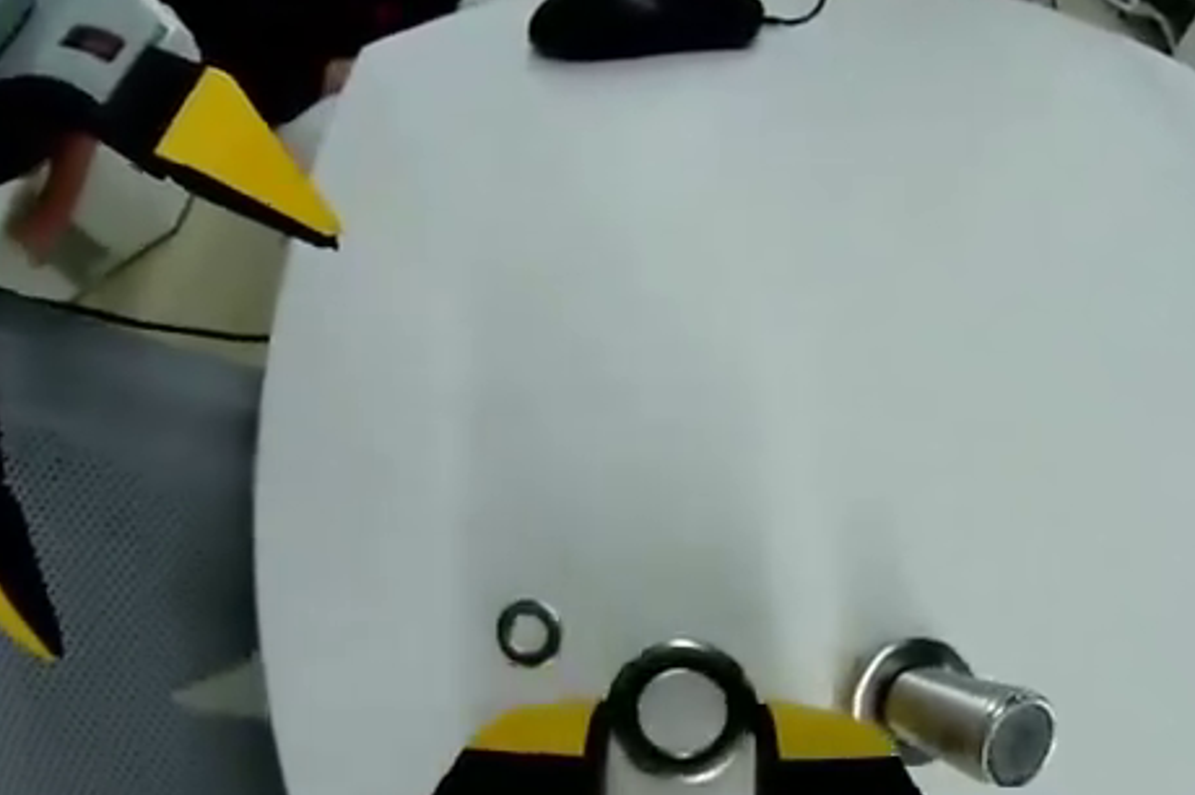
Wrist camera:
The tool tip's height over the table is 1.6cm.
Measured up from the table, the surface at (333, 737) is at 0.0cm.
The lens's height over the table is 15.2cm.
